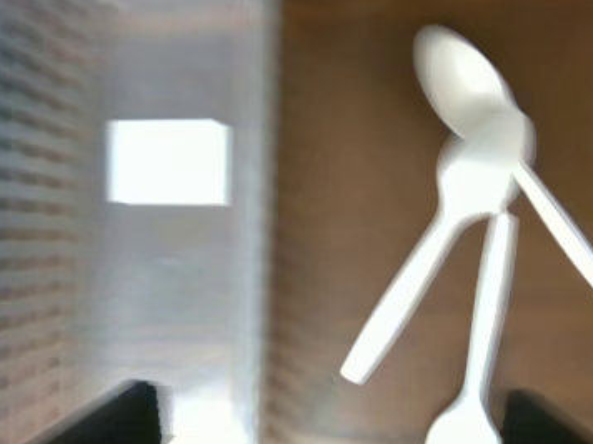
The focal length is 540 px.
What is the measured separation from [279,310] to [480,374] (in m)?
0.11

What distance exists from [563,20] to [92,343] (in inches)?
12.26

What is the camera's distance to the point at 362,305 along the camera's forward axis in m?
0.29

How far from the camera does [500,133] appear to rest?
282mm

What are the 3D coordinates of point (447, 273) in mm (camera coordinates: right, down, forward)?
(81, 28, 286)

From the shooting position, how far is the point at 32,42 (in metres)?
0.31

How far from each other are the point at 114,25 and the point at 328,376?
0.23 m

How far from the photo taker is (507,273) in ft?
0.93

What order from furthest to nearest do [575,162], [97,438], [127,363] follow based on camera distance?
[127,363], [575,162], [97,438]

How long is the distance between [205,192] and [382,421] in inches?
6.19

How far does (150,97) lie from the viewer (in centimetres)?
30.6

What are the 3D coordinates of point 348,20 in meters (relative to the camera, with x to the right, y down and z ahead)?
(0.029, -0.110, 0.296)

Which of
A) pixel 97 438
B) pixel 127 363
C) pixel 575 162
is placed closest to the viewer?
pixel 97 438

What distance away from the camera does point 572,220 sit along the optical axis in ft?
0.92

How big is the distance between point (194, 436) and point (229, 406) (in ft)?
0.08

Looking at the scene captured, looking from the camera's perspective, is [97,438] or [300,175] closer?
[97,438]

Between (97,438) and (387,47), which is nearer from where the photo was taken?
(97,438)

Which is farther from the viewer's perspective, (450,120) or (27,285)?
(27,285)

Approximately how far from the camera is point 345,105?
0.29 metres

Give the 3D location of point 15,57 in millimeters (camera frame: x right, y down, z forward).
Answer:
(-158, -93, 314)

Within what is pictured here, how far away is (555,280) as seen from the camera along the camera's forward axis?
28.0cm

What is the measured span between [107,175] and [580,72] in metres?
0.26

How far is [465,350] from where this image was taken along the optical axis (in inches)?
11.16
